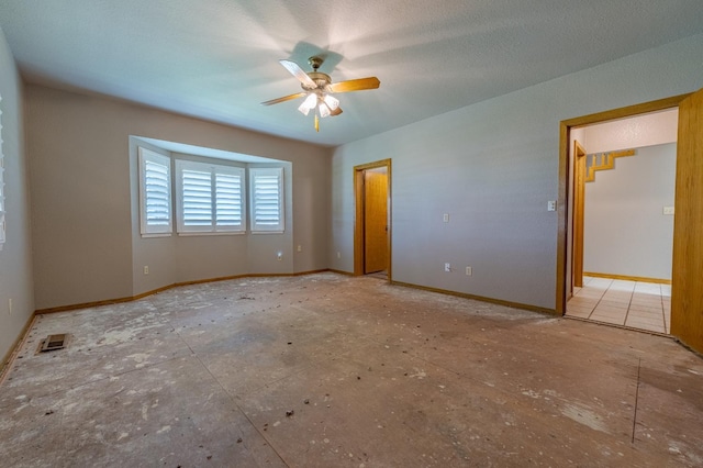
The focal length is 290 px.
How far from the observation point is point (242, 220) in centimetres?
578

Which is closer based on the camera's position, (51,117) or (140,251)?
(51,117)

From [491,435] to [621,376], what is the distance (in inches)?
51.5

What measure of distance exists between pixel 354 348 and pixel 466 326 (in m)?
1.27

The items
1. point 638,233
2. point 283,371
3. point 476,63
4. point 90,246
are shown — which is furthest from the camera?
point 638,233

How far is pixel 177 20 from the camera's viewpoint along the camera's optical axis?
2312 mm

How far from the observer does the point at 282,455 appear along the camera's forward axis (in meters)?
1.36

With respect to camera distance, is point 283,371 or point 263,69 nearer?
point 283,371

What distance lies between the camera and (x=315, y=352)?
2445mm

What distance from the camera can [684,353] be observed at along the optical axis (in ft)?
7.85

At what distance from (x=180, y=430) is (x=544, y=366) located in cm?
244

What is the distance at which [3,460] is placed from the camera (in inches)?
52.3

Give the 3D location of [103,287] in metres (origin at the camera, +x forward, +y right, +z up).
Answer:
(3.85, -3.27, -0.70)

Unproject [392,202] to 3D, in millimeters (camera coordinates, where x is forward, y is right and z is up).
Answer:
(5133, 725, 551)

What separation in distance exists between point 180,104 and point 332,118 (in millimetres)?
2094

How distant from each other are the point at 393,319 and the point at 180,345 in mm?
2110

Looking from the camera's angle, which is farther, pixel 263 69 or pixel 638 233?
pixel 638 233

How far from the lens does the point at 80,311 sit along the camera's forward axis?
11.7 ft

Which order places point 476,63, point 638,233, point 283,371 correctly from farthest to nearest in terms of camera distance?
point 638,233, point 476,63, point 283,371

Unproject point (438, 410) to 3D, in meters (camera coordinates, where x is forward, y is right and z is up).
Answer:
(1.69, 0.51, -1.02)

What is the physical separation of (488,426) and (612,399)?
0.90 m

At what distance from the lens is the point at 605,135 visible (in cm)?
456

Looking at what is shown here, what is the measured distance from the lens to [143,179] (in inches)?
168
